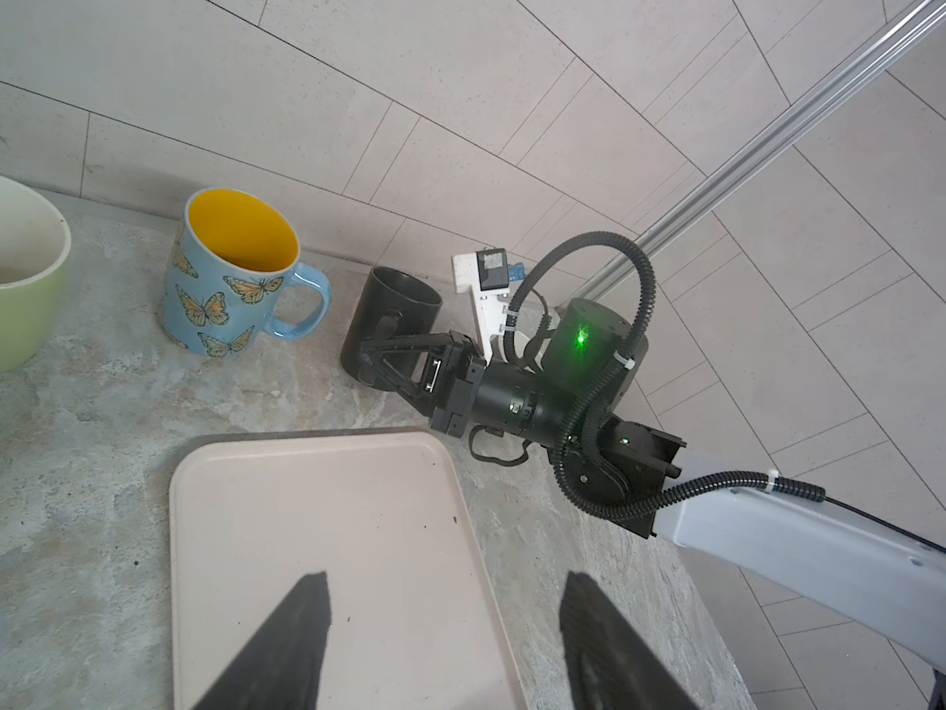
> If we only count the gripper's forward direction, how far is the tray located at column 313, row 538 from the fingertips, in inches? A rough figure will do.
8 inches
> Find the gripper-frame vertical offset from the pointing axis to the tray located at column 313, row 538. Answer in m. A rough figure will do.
Down: 0.21 meters
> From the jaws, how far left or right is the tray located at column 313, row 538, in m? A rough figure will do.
Left: 0.11 meters
